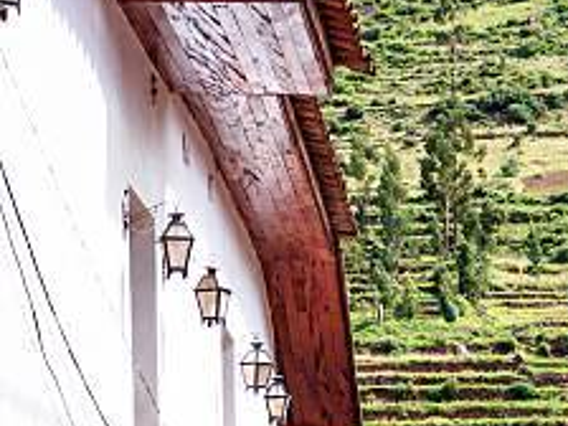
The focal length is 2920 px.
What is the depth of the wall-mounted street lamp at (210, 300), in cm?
1656.2
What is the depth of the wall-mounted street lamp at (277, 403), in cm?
2143.8
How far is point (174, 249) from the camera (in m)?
15.336
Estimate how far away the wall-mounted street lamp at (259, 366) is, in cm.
1996.9
